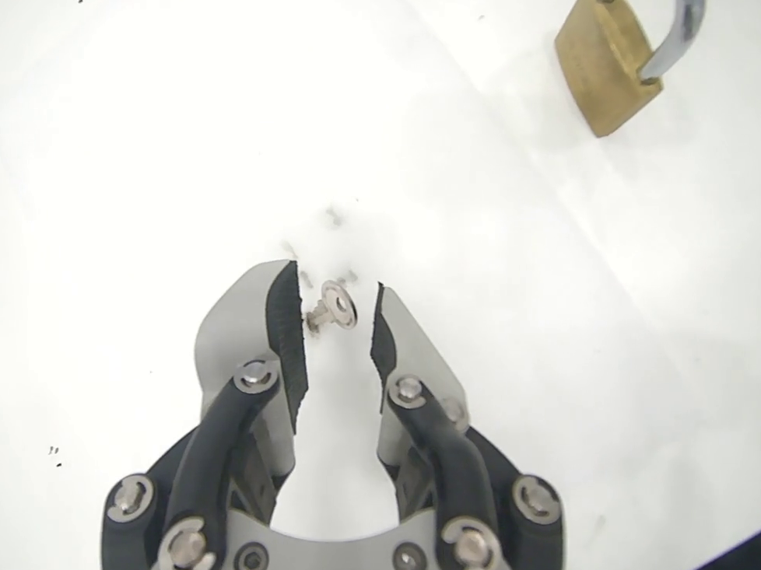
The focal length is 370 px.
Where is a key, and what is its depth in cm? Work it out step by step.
Location: (332, 305)
Endpoints: (311, 310), (353, 302)
Size in pixels = sqrt((353 - 311)^2 + (310 - 302)^2) = 43 px
Physical size ≈ 1.9 cm
Depth = focal length * physical size / size in pixels = 370 * 1.9 / 43 = 16.3 cm
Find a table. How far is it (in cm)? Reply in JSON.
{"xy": [65, 117], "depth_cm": 18.4}
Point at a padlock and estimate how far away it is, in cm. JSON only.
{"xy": [611, 63], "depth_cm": 12.0}
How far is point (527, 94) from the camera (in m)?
0.149
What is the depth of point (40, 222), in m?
0.187
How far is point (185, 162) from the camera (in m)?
0.173
